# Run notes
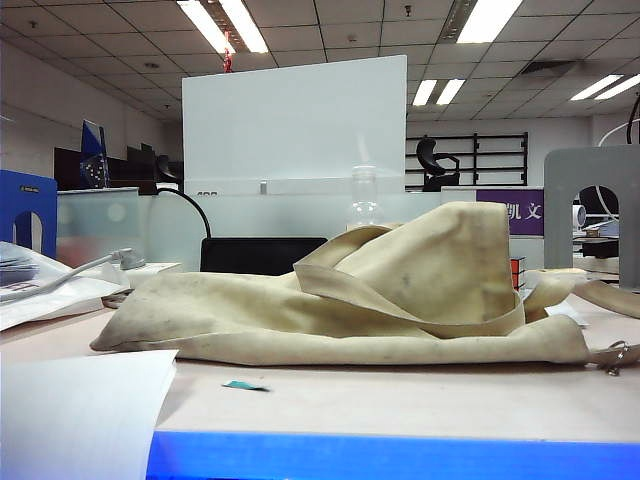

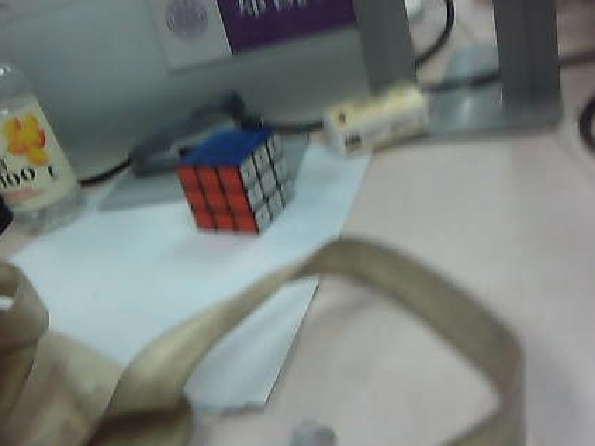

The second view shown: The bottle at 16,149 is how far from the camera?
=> 519 mm
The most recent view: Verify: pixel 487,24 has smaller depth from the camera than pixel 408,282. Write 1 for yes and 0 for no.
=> 0
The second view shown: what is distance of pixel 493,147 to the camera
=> 490 mm
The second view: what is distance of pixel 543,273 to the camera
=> 353 mm
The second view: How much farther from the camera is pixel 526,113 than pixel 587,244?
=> 154 mm
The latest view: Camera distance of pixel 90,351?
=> 354 mm
